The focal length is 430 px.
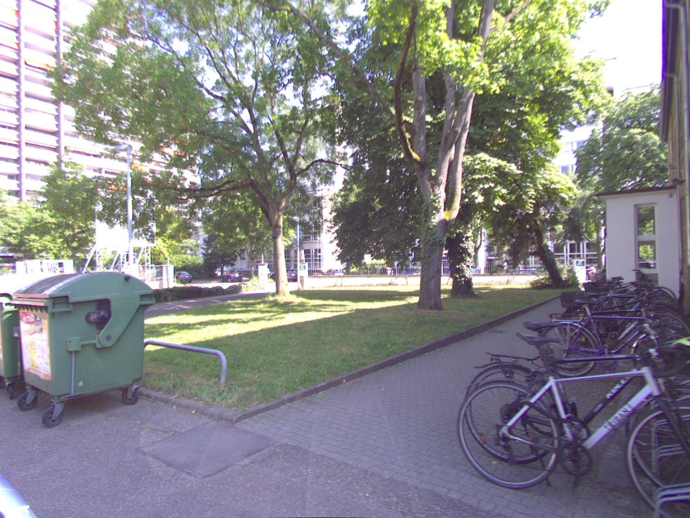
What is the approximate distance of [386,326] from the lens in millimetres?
9289

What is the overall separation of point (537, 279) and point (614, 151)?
1367 cm

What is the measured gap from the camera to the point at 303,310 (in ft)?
44.0

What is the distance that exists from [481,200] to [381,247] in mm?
5097

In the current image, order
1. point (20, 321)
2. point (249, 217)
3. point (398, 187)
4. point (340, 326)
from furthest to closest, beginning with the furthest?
point (249, 217) > point (398, 187) > point (340, 326) > point (20, 321)

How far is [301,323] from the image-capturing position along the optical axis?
33.1ft

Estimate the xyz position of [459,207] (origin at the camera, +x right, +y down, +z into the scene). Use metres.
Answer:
(3.17, -1.39, 12.10)

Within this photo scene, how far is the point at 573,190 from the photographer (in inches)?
798

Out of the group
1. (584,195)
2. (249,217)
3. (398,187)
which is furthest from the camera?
(584,195)

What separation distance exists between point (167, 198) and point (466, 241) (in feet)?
38.7

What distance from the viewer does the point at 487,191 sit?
17.5 metres

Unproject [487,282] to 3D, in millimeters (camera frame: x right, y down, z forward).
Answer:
(9427, 1520, 29037)

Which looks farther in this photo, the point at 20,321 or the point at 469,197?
the point at 469,197

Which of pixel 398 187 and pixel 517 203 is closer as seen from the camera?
pixel 398 187

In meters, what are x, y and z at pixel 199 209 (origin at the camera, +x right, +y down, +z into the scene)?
(-7.55, -2.50, 21.99)

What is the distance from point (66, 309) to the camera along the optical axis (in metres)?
3.95

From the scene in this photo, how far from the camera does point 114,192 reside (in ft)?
48.4

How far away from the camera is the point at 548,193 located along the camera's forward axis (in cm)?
1978

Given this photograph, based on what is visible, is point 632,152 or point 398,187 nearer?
point 398,187

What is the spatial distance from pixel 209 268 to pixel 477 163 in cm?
4820

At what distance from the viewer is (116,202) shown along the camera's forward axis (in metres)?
14.1

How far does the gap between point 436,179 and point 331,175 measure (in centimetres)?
1298

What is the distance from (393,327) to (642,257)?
10.7 m
